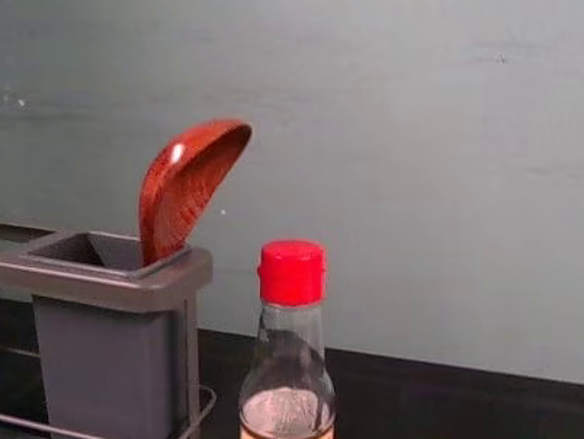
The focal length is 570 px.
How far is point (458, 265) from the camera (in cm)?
79.0
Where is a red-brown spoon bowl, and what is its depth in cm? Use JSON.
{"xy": [195, 163], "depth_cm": 22.5}
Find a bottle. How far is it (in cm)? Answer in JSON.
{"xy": [288, 396], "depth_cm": 25.4}
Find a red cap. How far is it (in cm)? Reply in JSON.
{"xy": [291, 269], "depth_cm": 23.7}
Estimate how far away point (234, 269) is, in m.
0.871
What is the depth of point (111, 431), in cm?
27.2
